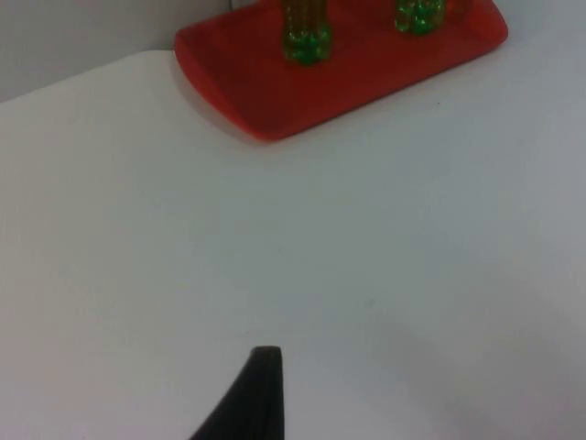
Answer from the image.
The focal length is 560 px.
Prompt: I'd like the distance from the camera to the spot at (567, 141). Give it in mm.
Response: roughly 580 millimeters

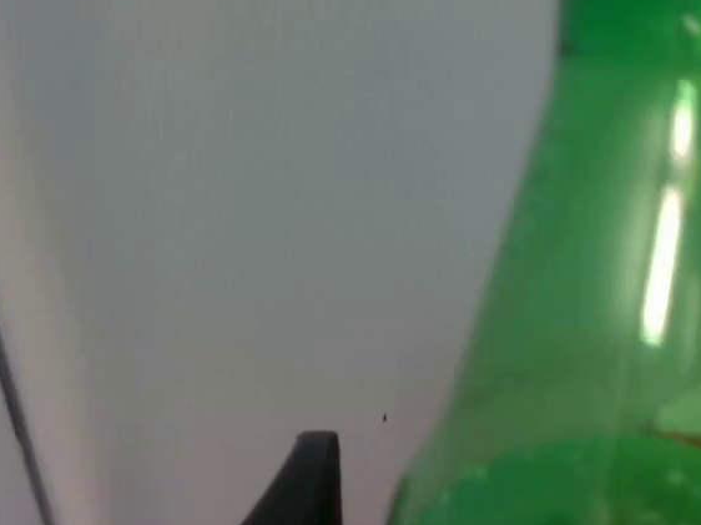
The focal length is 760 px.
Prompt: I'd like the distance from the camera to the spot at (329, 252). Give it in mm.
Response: roughly 229 millimeters

